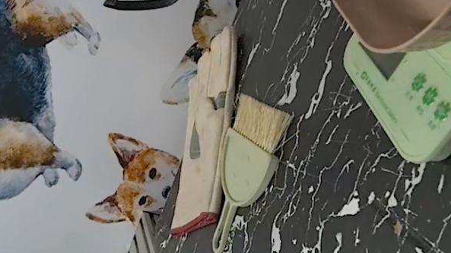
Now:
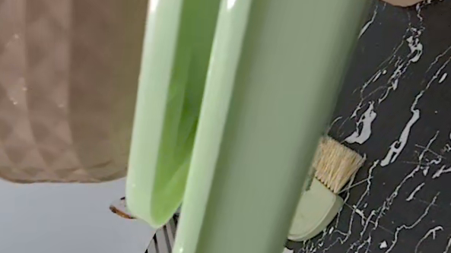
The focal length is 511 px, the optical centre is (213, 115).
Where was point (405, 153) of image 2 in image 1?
[323, 102]
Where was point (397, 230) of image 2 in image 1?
[320, 173]
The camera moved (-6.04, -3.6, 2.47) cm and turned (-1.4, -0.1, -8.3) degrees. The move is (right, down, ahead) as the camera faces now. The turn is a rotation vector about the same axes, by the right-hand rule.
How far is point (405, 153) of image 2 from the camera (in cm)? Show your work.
Same point in image 1: (323, 102)
Lens distortion: small
Corrected for the turn = (323, 102) rotated by (1.4, 0.1, 8.3) degrees = (326, 106)
Shift in x = 326 - 405 = -79 px
Pixels from centre = 326 - 213 = 113 px
Depth = (focal length × move right - pixels from centre × move ahead) / shift = (511 × (-6.04) - 113 × 2.47) / (-79) = (-3086.44 - 279.11) / (-79) = -3365.55 / (-79) = 42.6 cm
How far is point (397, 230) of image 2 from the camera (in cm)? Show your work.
Same point in image 1: (320, 173)
Lens distortion: small, but non-square pixels can throw off triangulation
Estimated depth ≈ 39.5 cm
